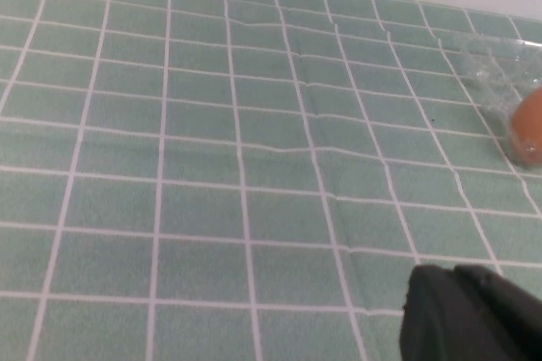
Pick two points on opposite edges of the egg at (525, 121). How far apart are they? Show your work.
True span ≈ 4.9 cm
Edge pixels: (525, 98), (525, 162)
Apparent span = 162 - 98 = 64 px
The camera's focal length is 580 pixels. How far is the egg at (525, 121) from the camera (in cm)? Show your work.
Depth = focal length × true span / apparent span = 580 × 4.9 / 64 = 44.4 cm
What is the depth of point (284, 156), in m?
0.390
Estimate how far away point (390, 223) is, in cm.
36.2
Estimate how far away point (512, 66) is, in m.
0.541
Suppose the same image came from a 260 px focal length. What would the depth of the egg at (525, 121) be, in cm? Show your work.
Depth = focal length × true span / apparent span = 260 × 4.9 / 64 = 19.9 cm
